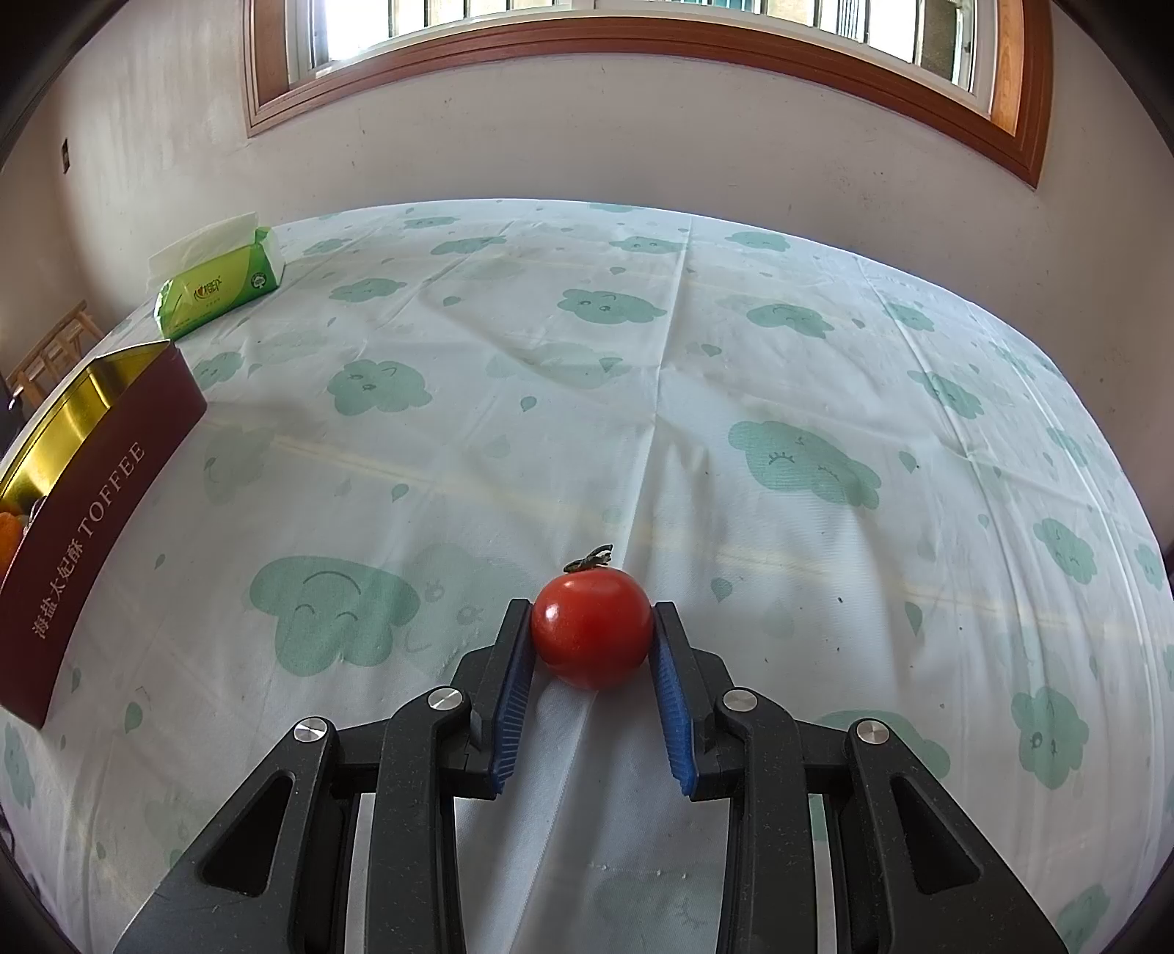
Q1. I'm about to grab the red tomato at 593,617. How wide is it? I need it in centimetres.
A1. Roughly 3.0 cm.

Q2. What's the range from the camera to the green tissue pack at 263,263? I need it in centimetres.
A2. Roughly 28.8 cm.

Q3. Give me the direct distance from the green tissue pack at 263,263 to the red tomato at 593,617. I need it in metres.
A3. Roughly 0.423 m.

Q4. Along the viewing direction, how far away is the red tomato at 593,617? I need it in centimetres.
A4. Roughly 10.2 cm.

